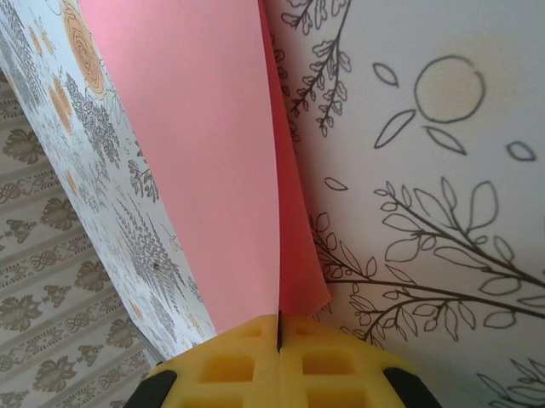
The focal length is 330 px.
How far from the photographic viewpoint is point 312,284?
0.084 meters

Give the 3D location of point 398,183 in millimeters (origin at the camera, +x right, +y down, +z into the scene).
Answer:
(21, -3, 56)

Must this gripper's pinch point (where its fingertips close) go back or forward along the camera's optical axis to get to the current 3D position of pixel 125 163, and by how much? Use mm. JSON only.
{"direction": "forward", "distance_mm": 93}

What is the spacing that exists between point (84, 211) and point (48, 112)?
0.552ft

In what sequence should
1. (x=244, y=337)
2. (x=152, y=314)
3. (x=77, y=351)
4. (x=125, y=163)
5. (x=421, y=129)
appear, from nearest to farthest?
(x=421, y=129)
(x=244, y=337)
(x=125, y=163)
(x=152, y=314)
(x=77, y=351)

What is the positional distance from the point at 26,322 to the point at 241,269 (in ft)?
2.318

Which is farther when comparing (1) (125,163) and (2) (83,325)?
(2) (83,325)

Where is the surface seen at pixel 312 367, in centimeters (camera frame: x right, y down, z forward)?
(0.8, 3.5, 7.1)

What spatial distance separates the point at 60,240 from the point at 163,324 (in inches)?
17.31

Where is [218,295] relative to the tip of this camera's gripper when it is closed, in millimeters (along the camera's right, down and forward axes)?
(-26, 4, 51)

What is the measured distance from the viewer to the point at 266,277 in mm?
105

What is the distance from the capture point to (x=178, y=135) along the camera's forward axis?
11.2 centimetres

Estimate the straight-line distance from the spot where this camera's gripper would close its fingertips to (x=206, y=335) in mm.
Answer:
135

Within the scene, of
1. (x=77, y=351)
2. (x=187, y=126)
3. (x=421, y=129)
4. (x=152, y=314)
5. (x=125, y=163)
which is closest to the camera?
(x=421, y=129)

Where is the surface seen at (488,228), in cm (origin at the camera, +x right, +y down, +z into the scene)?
(3.1, 0.4, 4.7)

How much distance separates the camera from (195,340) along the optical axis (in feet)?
0.802

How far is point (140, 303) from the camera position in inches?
15.94

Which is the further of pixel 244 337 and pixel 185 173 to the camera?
pixel 185 173

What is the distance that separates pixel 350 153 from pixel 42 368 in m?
0.799

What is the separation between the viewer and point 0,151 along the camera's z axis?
60.0 cm

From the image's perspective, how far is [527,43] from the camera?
0.117ft

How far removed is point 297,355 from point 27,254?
72.8 centimetres

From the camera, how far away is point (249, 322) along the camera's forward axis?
8.3 centimetres

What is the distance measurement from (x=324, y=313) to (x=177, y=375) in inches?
1.71

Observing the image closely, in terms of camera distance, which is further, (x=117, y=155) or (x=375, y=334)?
(x=117, y=155)

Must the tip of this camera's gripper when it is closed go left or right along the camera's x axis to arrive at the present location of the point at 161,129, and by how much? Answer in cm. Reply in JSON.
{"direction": "left", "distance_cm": 4.2}

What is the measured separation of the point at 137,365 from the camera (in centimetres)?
72.5
